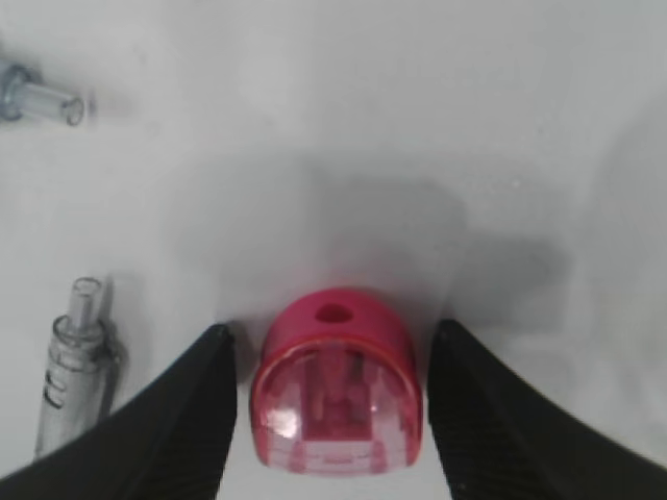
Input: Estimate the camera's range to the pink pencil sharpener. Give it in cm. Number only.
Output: 10.7
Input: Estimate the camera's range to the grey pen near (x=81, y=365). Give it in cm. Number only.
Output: 11.7
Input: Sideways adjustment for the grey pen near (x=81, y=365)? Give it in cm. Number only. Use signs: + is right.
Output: -5.7
